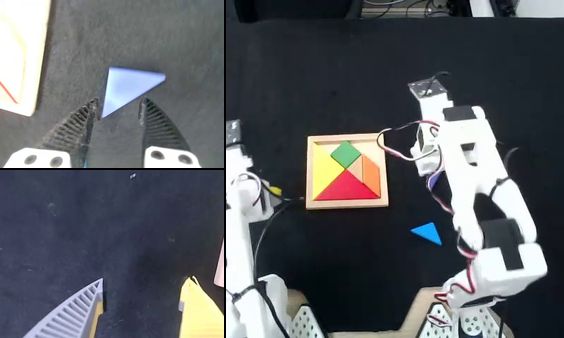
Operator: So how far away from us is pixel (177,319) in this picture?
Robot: 16.6 cm
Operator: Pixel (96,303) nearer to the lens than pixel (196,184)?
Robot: yep
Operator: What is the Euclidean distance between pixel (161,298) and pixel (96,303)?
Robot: 7.3 cm
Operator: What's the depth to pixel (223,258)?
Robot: 15.6 cm
